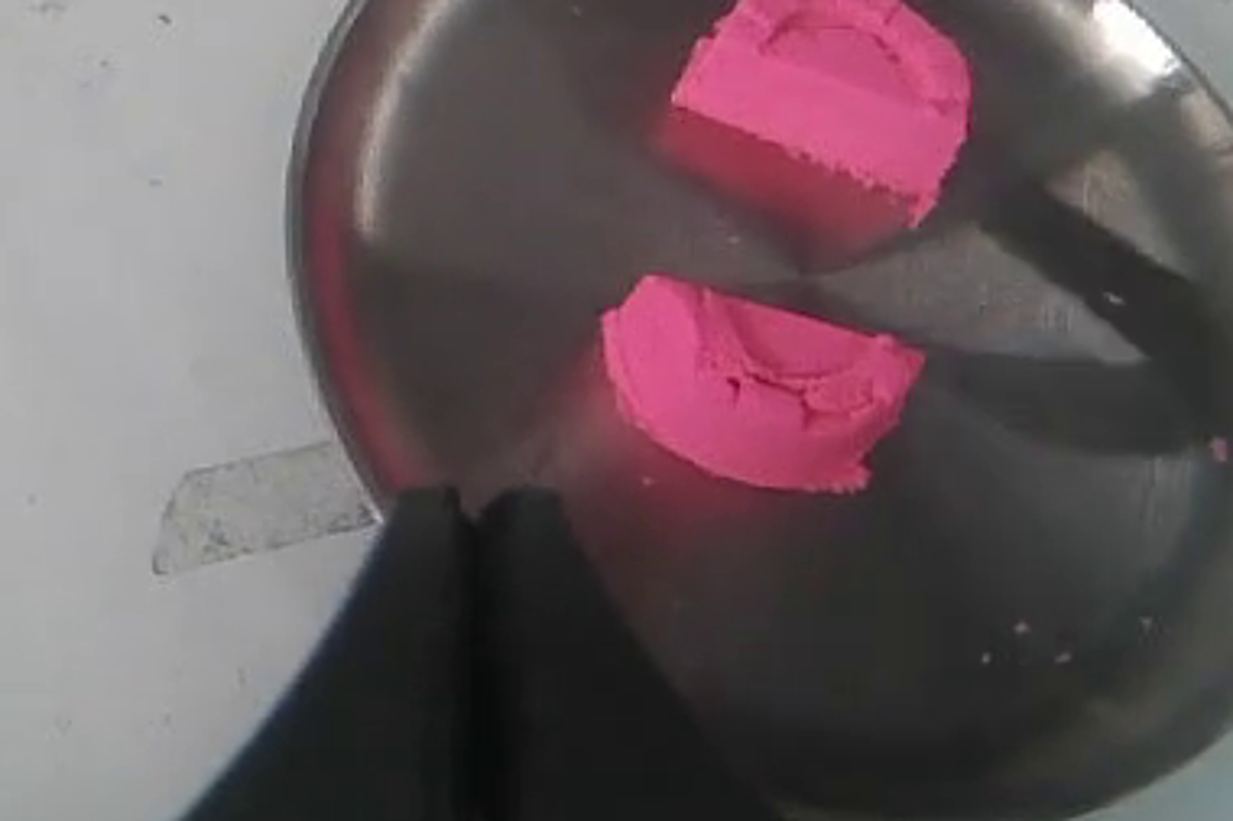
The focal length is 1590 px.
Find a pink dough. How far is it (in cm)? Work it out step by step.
Position in the image: (767, 397)
Edge pixels: (605, 352), (890, 430)
Size in pixels = √((890 − 605)² + (430 − 352)²) = 295 px
Physical size ≈ 6.4 cm
Distance from the camera = focal length × physical size / size in pixels = 1590 × 6.4 / 295 = 34.5 cm
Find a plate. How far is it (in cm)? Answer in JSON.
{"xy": [991, 640], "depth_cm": 34.7}
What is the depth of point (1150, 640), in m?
0.353
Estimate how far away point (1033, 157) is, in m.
0.424
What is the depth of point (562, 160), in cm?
39.2
